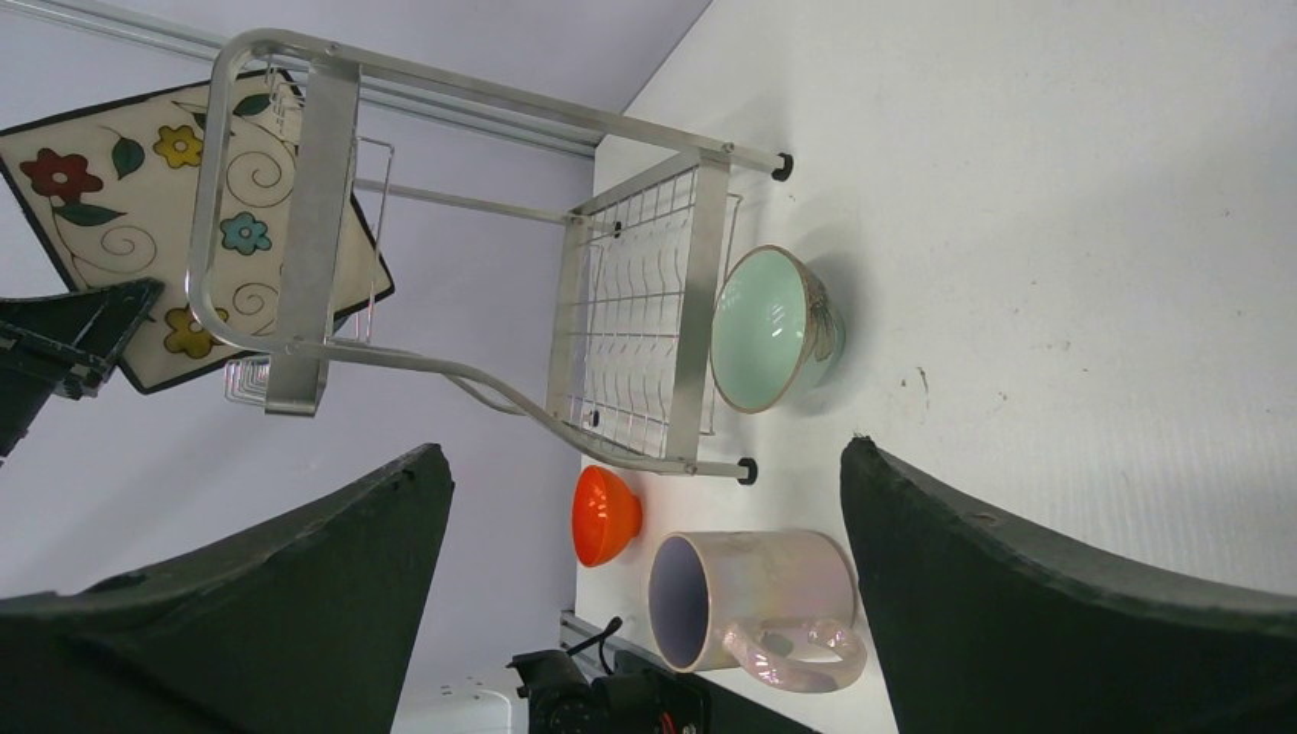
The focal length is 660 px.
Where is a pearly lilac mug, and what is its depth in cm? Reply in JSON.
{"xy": [741, 584], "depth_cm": 39.6}
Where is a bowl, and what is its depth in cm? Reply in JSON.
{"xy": [776, 324], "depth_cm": 50.4}
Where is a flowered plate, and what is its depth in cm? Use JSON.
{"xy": [101, 161], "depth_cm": 46.3}
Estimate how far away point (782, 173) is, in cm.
56.4
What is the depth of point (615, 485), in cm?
72.6
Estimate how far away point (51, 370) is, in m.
0.441
